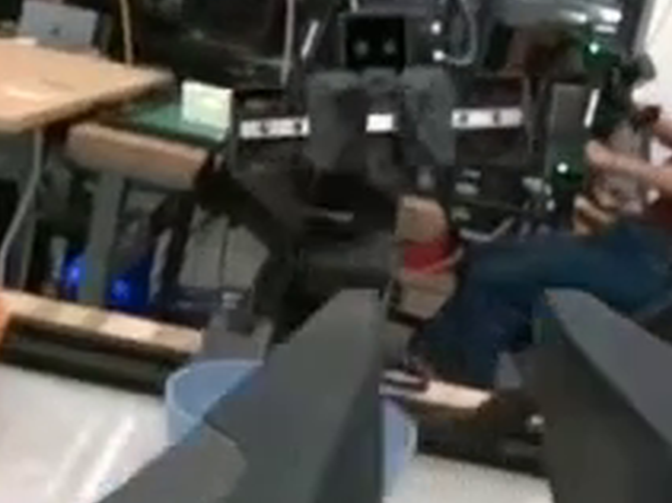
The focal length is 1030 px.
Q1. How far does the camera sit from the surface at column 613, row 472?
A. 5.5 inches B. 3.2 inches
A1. B

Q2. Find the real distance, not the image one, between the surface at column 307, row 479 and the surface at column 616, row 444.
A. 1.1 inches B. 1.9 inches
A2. A

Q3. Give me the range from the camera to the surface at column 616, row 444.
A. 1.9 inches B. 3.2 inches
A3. B

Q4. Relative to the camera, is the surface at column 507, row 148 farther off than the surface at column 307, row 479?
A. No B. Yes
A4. B

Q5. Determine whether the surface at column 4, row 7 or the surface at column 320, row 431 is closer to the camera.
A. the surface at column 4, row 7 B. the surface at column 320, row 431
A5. B

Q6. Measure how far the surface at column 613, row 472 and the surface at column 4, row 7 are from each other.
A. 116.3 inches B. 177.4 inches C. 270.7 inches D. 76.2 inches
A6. B

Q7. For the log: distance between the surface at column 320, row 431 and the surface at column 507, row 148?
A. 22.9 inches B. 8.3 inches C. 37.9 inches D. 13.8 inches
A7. A

